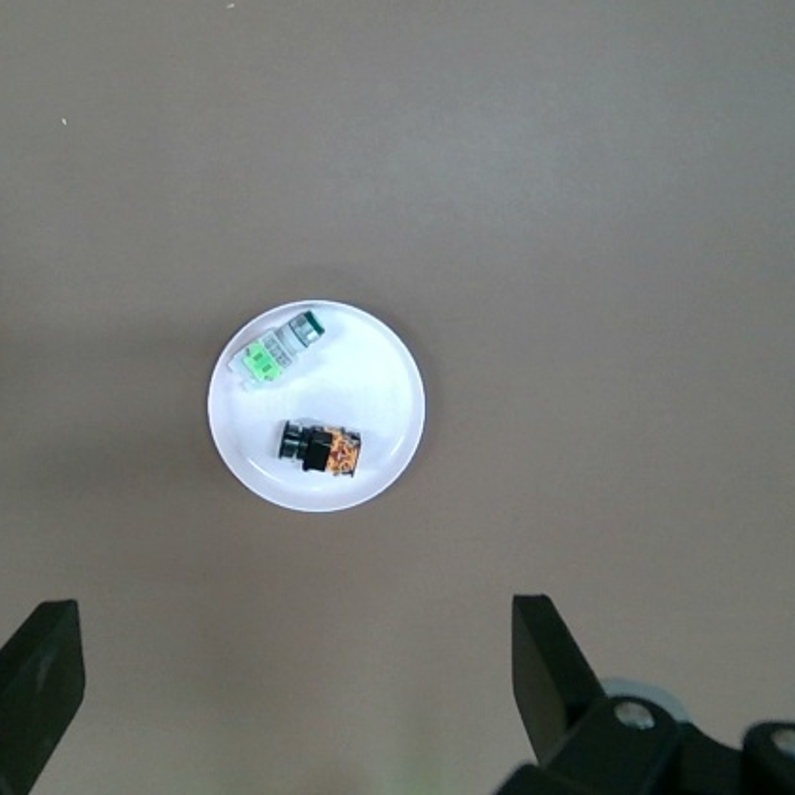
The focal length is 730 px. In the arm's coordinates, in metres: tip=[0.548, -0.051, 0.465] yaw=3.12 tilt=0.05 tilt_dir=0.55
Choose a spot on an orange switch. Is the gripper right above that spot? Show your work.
Orange switch: pixel (323, 448)
Spot straight below the gripper: (348, 337)
Gap right in the image ~ -0.021 m
Gap up in the image ~ -0.090 m
Image right, in the arm's axes = (cos(yaw), sin(yaw)) = (cos(3.12), sin(3.12)) = (-1.000, 0.022)
Image up, in the arm's axes = (-sin(yaw), cos(yaw)) = (-0.022, -1.000)
Move = gap right * image right + gap up * image up = -0.021 * (-1.000, 0.022) + (-0.090) * (-0.022, -1.000) = (0.023, 0.090) m
New position = tip + move = (0.548, -0.051) + (0.023, 0.090) = (0.571, 0.039) m
Length of the move = sqrt(0.023**2 + 0.090**2) = 0.093 m
Lined up (within 0.02 m)? 0.093 >= 0.02, so no
